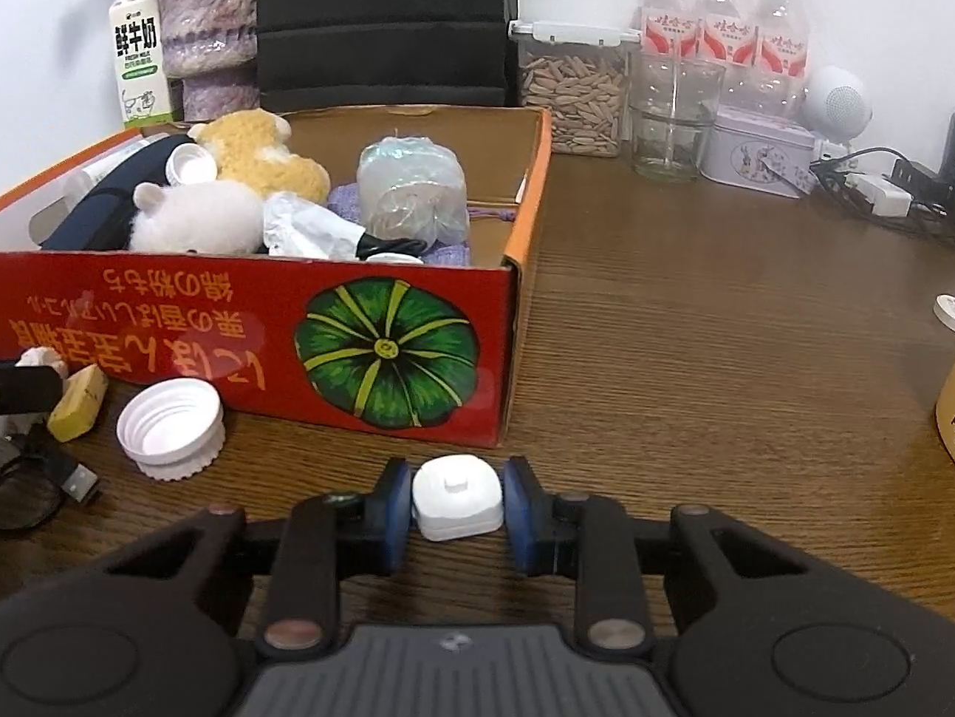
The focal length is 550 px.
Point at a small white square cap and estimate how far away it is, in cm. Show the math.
Pixel: (457, 497)
Edges: (452, 455), (461, 538)
Size in the image = √((461 - 452)² + (538 - 455)²) = 83 px
Actual size ≈ 2.3 cm
Distance = focal length · actual size / size in the image = 550 · 2.3 / 83 = 15.2 cm
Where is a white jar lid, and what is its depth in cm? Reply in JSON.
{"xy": [170, 429], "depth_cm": 17.4}
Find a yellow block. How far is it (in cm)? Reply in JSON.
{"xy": [77, 394], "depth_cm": 18.4}
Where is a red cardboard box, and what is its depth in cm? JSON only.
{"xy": [162, 320], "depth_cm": 17.7}
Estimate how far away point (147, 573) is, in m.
0.070
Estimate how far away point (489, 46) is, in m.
0.435
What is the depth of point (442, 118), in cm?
33.6
